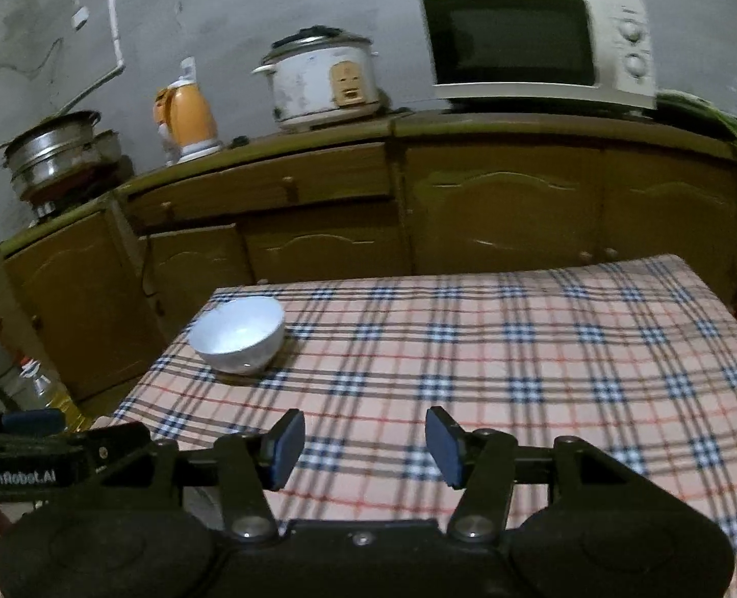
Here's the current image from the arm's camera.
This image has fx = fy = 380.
[INFO] larger camera distance the checked tablecloth at (x=463, y=356) or the microwave at (x=534, y=40): the microwave
[INFO] measured depth of the white bowl at (x=238, y=335): 20.0 in
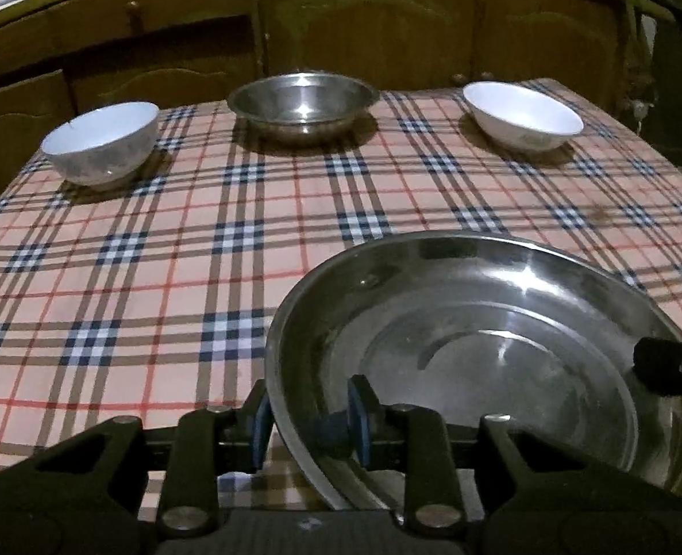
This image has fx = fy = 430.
[INFO] larger camera distance the checked tablecloth at (x=142, y=274) or the steel plate at (x=487, y=353): the checked tablecloth
[INFO] measured depth of the steel bowl at (x=302, y=105): 19.4 in
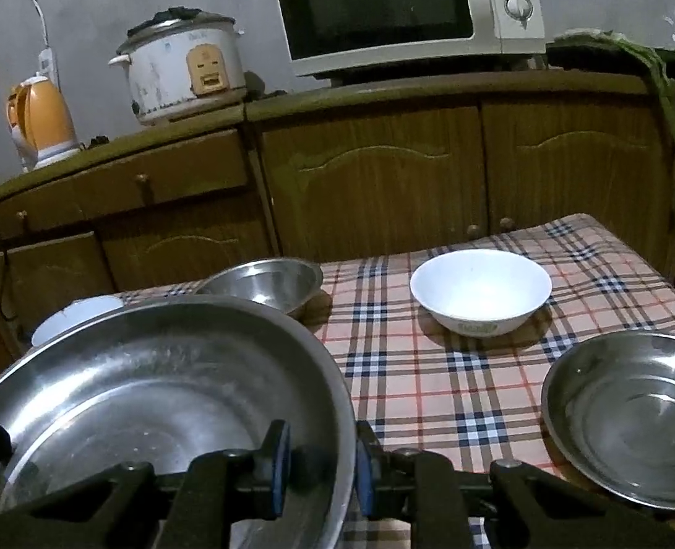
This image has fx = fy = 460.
[INFO] larger camera distance the white bowl at (x=482, y=291) or the spot at (x=52, y=104): the spot at (x=52, y=104)
[INFO] measured depth of the spot at (x=633, y=25): 36.6 in
